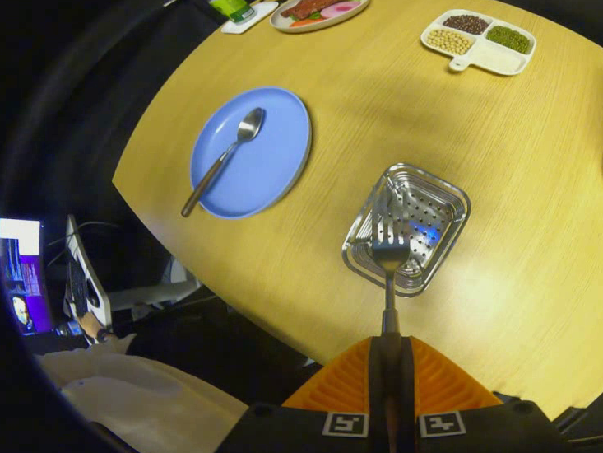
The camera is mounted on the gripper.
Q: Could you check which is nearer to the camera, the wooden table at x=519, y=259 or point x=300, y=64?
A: The wooden table at x=519, y=259.
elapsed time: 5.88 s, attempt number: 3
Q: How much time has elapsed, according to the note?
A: The elapsed time is 5.88 s.
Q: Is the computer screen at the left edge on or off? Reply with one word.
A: On
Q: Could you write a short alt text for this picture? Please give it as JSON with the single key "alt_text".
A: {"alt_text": "A gripper holds a fork over a perforated metal tray on a wooden table, near a blue plate with a spoon on it."}
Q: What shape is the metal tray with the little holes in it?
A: Rectangular with rounded corners
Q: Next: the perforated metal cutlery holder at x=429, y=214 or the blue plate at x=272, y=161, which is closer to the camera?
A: The perforated metal cutlery holder.
